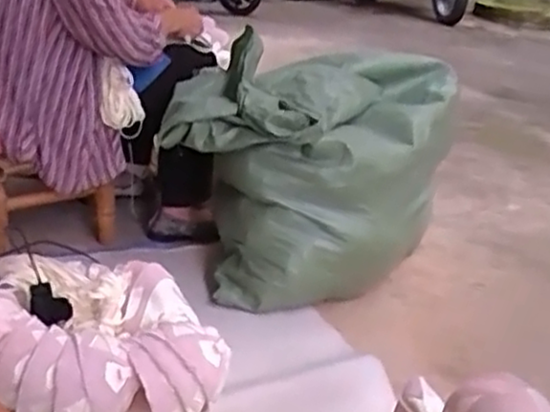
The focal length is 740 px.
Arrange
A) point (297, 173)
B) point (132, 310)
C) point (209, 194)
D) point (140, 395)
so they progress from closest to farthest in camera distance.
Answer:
point (140, 395) → point (132, 310) → point (297, 173) → point (209, 194)

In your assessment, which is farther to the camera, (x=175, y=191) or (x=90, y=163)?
(x=175, y=191)

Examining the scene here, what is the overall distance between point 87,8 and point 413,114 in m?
0.71

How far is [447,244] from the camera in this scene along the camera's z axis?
1.87 m

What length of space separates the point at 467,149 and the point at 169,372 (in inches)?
80.08

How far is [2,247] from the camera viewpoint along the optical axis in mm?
1457

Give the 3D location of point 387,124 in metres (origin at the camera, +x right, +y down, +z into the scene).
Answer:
(0.230, -0.167, 1.568)

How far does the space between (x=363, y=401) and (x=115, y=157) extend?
697 mm

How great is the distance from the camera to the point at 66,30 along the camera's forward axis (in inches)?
55.32

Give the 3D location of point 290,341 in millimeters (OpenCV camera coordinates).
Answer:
(29, 260, 1417)

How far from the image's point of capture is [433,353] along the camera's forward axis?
4.401 feet

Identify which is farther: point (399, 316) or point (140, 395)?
point (399, 316)

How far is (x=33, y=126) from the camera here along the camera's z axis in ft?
4.70

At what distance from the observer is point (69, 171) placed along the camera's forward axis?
1.50 metres

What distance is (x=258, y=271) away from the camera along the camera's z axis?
144.4cm

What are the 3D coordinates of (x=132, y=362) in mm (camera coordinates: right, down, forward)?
(-205, 226, 1041)

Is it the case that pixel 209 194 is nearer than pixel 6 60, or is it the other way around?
pixel 6 60

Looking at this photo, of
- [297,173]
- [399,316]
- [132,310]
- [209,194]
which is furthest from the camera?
[209,194]

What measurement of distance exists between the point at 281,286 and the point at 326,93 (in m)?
0.41

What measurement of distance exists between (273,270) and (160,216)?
0.45 metres

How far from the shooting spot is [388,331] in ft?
4.80

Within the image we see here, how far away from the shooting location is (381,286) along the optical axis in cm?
164.2

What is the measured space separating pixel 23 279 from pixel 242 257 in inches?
17.72
